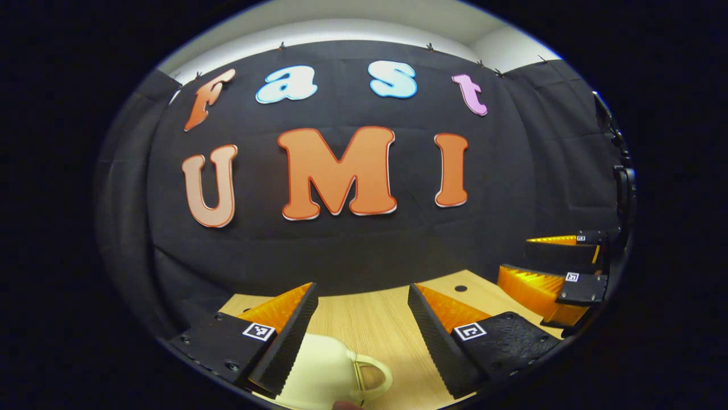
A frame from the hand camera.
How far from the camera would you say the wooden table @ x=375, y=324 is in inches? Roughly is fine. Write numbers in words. eighteen inches
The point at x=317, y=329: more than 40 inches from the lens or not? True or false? false
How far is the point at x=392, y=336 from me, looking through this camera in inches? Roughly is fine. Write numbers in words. sixteen inches
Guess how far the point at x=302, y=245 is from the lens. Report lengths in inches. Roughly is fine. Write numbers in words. twenty-three inches
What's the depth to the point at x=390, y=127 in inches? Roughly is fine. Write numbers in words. twenty-one inches
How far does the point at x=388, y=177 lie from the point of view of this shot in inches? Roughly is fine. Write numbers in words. twenty-two inches
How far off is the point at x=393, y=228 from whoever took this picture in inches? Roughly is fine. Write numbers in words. twenty-three inches
